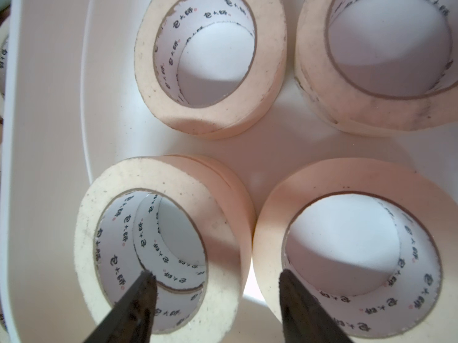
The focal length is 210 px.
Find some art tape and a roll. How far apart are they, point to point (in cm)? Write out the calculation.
Art tape: at (432, 293), depth ≈ 9.1 cm
Roll: at (249, 6), depth ≈ 12.0 cm
Gap across the image ≈ 15.8 cm
Depth gap = 12.0 − 9.1 = 2.9 cm
Straight-line distance = √(gap across the image² + depth gap²) = √(15.8² + 2.9²) = 16.1 cm
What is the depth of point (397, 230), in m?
0.12
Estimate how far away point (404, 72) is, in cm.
12.3
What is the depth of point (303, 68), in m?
0.11
